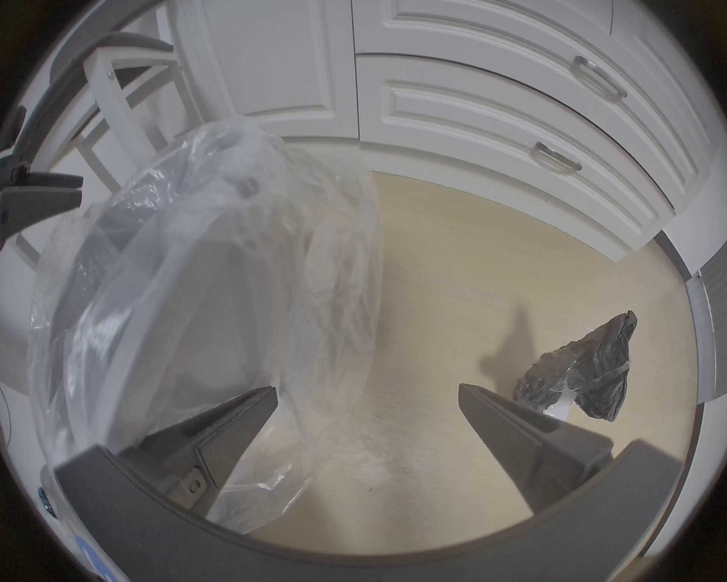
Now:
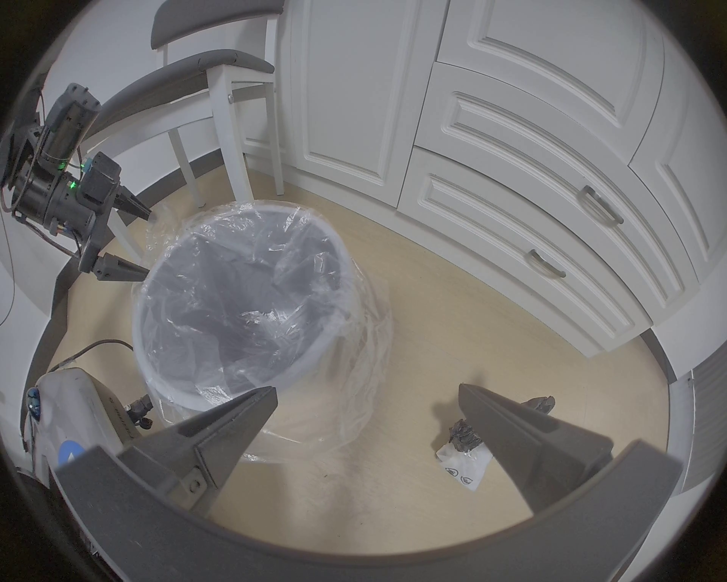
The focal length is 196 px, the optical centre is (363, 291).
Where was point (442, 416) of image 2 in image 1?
[494, 373]
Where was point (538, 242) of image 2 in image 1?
[542, 132]
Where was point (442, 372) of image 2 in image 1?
[477, 316]
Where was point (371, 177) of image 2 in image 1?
[318, 112]
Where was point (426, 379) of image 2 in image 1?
[460, 331]
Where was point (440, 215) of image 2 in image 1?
[416, 128]
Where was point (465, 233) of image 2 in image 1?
[452, 141]
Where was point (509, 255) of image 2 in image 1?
[512, 155]
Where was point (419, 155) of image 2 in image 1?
[366, 62]
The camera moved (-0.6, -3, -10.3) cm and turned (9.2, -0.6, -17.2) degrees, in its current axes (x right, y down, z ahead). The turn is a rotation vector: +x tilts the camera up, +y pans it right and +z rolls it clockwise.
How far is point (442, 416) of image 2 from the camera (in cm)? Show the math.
In image 1: (494, 373)
Lens distortion: too large to triangulate
Depth ≈ 32.0 cm
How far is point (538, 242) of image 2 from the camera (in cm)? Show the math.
In image 1: (542, 132)
Lens distortion: too large to triangulate
Depth ≈ 33.7 cm
